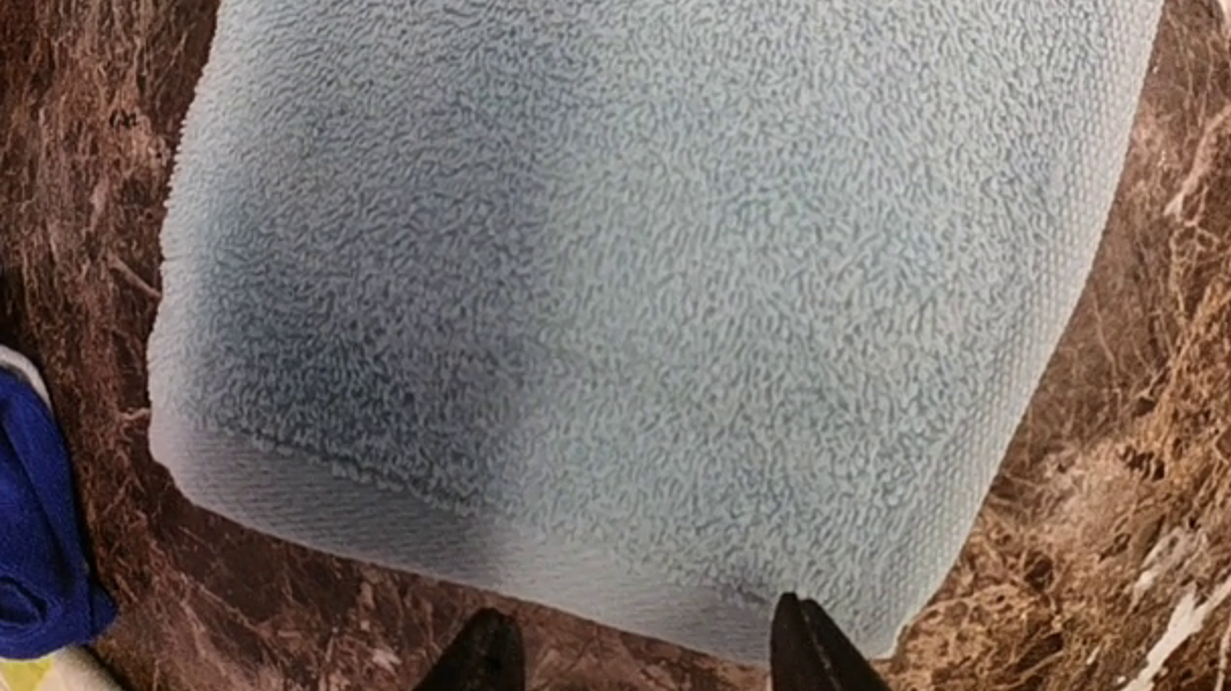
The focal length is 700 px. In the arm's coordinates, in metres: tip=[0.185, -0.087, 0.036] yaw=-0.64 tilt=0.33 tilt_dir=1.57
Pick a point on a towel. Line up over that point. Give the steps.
Towel: at (656, 138)
Going straight down, the gripper lands at: (674, 554)
Error right in the picture ≈ -0.001 m
Error up in the picture ≈ 0.070 m
Picture right, in the arm's axes = (cos(yaw), sin(yaw)) = (cos(-0.64), sin(-0.64)) = (0.802, -0.597)
Picture up, in the arm's axes = (-sin(yaw), cos(yaw)) = (0.597, 0.802)
Move = error right × picture right + error up × picture up = -0.001 × (0.802, -0.597) + 0.070 × (0.597, 0.802) = (0.041, 0.057) m
New position = tip + move = (0.185, -0.087) + (0.041, 0.057) = (0.226, -0.030) m
Length of the move = √(0.041² + 0.057²) = 0.070 m
Already lined up (within 0.02 m)? 0.070 ≥ 0.02, so no
